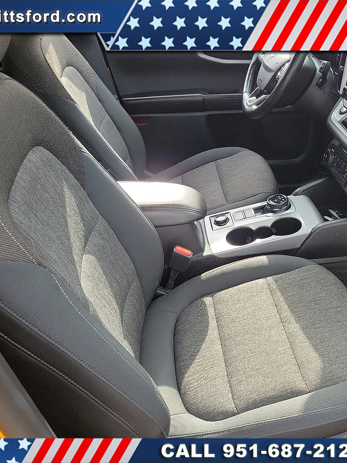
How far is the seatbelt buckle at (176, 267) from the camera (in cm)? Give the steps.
Edge pixels: (184, 247), (167, 291)
Real size ≈ 11.1 cm
Size in the image = √((184 − 167)² + (291 − 247)²) = 47 px
Focal length ≈ 460 px
Distance = focal length × real size / size in the image = 460 × 11.1 / 47 = 108.6 cm
